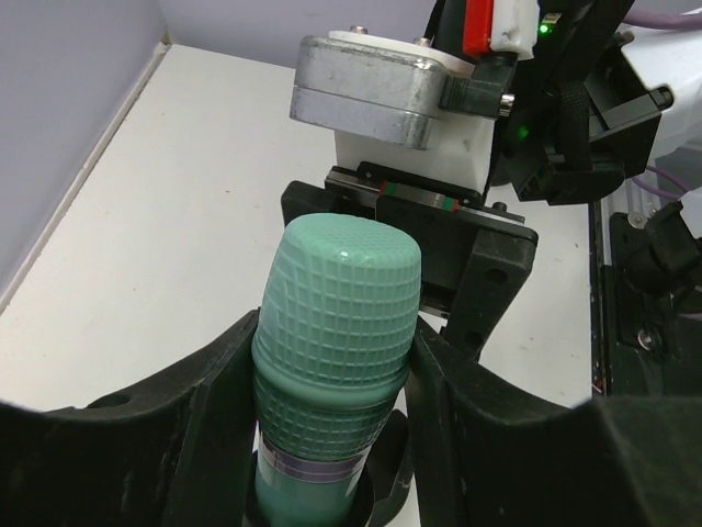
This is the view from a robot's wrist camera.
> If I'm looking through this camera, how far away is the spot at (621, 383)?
0.515 meters
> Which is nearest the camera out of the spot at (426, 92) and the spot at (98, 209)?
the spot at (426, 92)
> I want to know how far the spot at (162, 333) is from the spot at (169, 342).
0.014 meters
